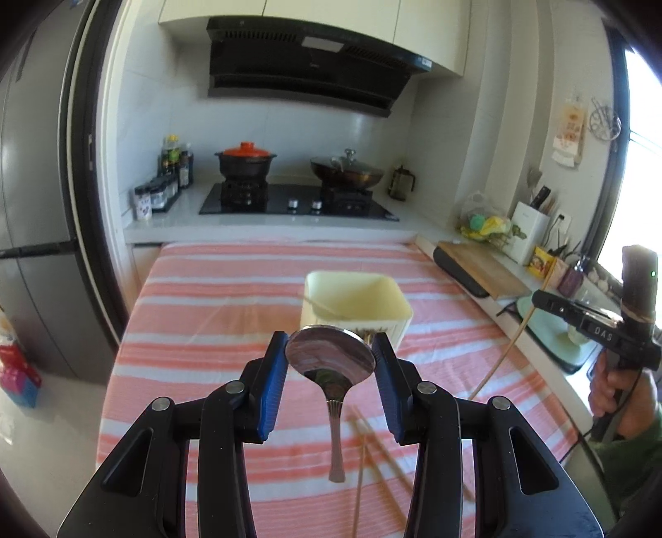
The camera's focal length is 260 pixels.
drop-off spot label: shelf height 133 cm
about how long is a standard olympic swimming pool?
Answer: 50 meters
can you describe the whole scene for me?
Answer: it's a kitchen seen from behind a black gripper that's holding a metal spoon or ladle over a table with a pink and white striped cloth. a cream container and some thin wooden sticks are on the table, and behind it there's a stove with two pots under a black range hood. on the right, a hand is holding another black device near a counter full of kitchen stuff.
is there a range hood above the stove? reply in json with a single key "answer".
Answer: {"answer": "yes"}
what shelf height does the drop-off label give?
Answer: 133 cm
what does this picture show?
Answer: a black gripper holding a shiny metal utensil above a striped tablecloth in a kitchen.
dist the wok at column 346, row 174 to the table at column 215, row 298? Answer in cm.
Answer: roughly 66.0 centimetres
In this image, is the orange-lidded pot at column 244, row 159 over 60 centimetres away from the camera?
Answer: yes
